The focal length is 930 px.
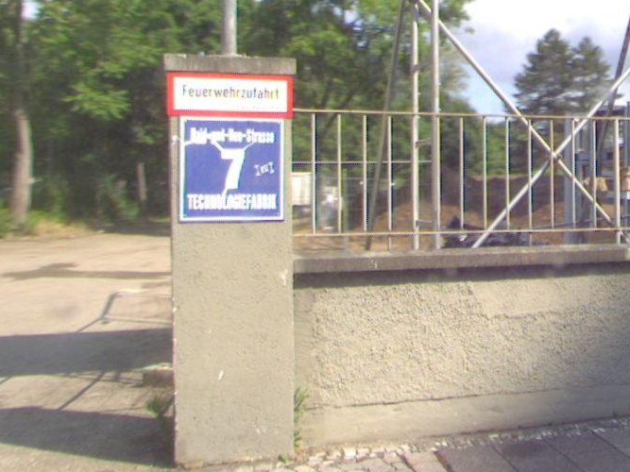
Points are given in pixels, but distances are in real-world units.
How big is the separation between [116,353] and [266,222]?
4.56 metres

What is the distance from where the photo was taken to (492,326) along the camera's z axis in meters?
5.29

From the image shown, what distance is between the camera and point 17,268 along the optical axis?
819 inches

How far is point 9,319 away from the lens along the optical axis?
40.1ft

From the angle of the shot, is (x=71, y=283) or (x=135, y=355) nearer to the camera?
(x=135, y=355)

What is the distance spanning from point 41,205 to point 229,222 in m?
30.7

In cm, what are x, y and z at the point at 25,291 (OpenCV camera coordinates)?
(-439, 79, 1618)

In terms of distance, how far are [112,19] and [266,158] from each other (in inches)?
1194

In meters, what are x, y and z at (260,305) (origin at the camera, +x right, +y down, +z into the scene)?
(-0.26, 0.34, 5.07)

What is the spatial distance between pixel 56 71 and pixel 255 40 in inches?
267

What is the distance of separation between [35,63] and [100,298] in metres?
21.3

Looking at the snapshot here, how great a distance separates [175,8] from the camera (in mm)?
43835

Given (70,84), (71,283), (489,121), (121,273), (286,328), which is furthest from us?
(70,84)

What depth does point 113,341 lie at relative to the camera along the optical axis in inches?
400

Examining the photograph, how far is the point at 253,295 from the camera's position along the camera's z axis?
16.6 feet

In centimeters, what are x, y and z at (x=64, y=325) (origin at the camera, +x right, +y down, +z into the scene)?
(-273, 95, 1160)

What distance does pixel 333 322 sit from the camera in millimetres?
5213

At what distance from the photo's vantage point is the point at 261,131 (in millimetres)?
5052

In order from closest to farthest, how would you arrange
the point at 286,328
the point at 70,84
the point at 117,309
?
the point at 286,328 < the point at 117,309 < the point at 70,84

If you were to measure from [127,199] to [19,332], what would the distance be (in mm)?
33695

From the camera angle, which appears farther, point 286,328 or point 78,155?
point 78,155

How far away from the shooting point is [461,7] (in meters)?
30.7

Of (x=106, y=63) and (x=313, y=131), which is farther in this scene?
(x=106, y=63)
